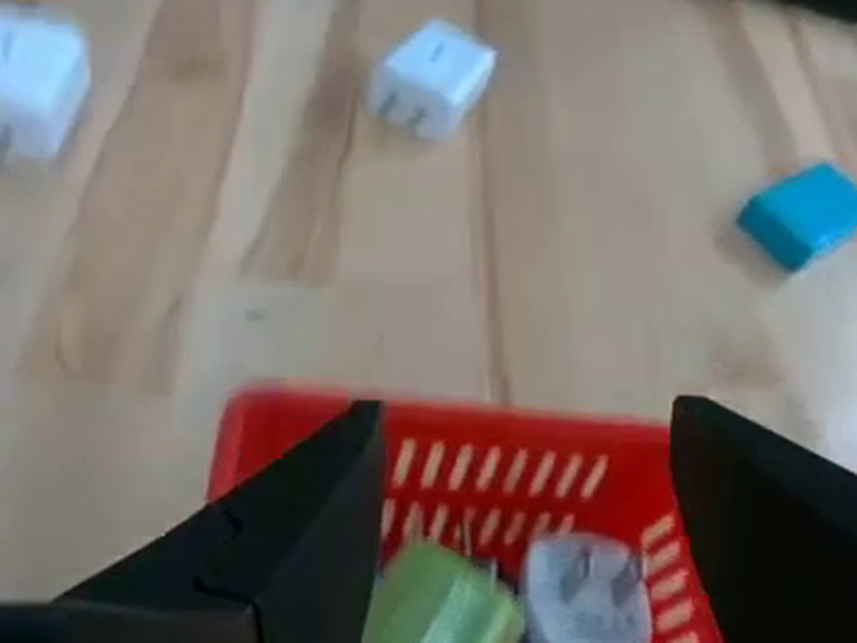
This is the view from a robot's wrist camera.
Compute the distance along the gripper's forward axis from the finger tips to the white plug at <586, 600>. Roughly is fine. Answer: 50 millimetres
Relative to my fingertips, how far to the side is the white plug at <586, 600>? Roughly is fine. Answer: right: 15 millimetres
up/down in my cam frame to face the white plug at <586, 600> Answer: down
